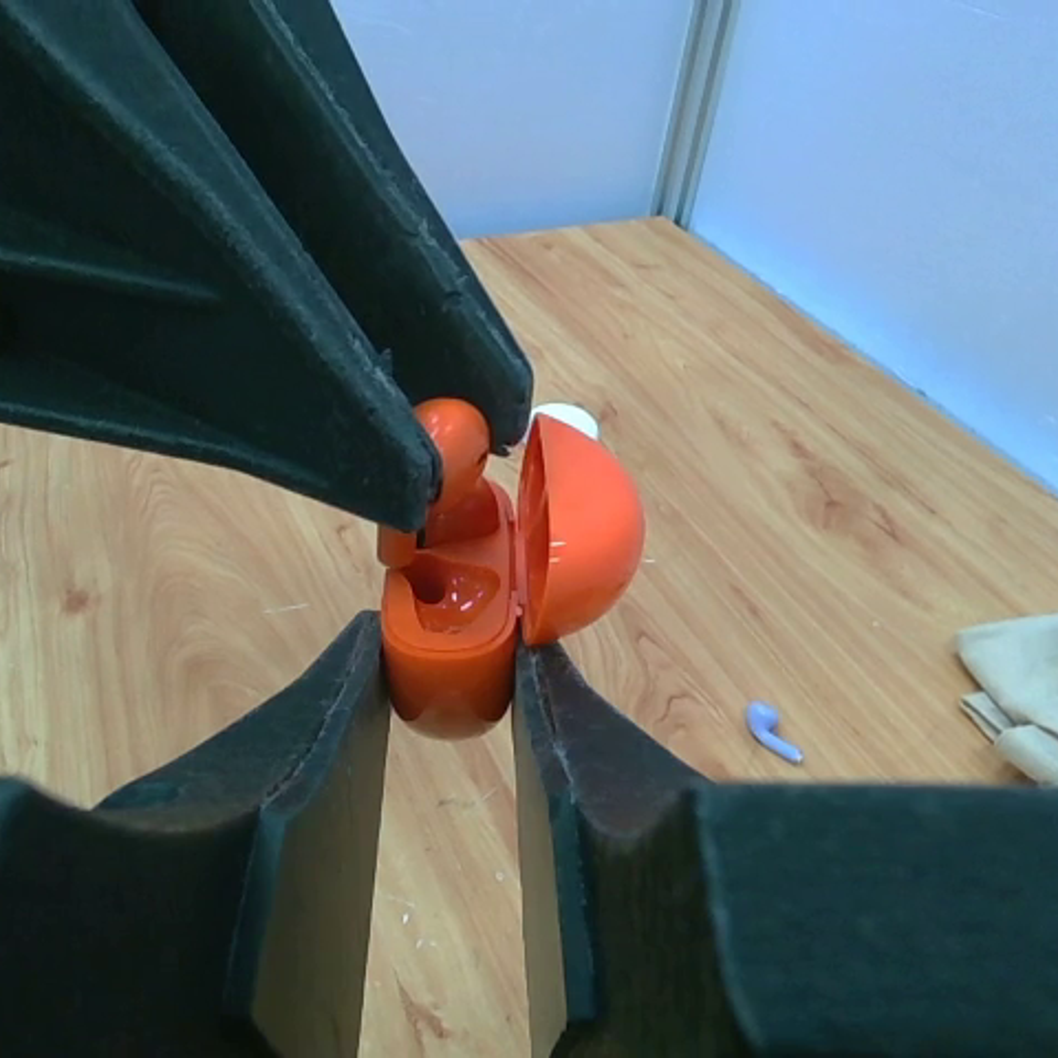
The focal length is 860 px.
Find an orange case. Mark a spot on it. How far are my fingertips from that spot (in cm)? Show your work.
Where the fingertips would meet: at (452, 636), depth: about 14.9 cm
Orange case: at (543, 567), depth: about 12.0 cm
Forward = object depth - fingertip depth = 12.0 - 14.9 = -2.9 cm
Right of the fingertips: about 1.4 cm
Down from the fingertips: about -1.3 cm
Distance = sqrt(forward^2 + right^2 + down^2) = sqrt((-2.9)^2 + 1.4^2 + (-1.3)^2) = 3.5 cm
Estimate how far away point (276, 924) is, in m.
0.066
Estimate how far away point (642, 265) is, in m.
0.780
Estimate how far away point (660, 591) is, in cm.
46.8
